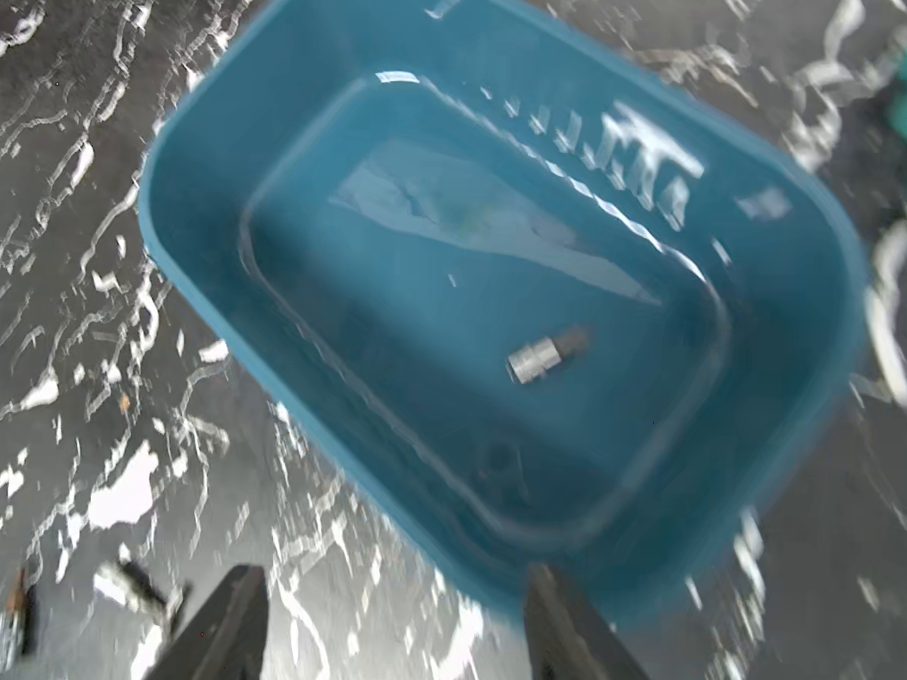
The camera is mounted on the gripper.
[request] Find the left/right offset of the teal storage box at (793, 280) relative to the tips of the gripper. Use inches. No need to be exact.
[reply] Just about 5 inches right.
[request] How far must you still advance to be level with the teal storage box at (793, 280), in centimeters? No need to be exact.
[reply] Approx. 10 centimeters.
